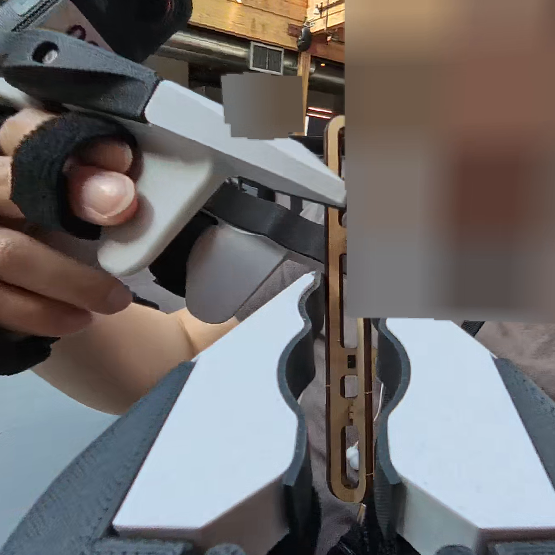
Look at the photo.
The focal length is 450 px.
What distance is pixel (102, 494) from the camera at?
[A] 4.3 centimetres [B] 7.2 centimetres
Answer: [B] 7.2 centimetres
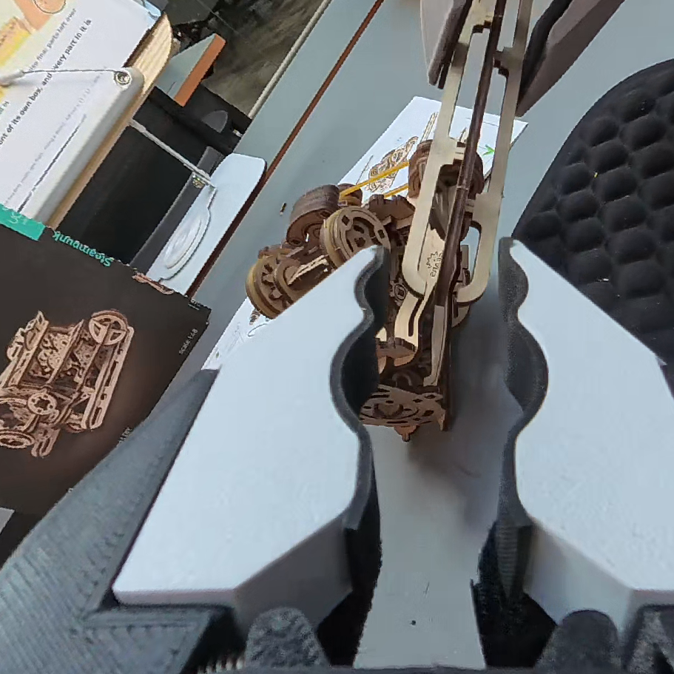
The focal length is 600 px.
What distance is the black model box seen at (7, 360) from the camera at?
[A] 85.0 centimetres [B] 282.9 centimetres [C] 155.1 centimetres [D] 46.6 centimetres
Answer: [D] 46.6 centimetres
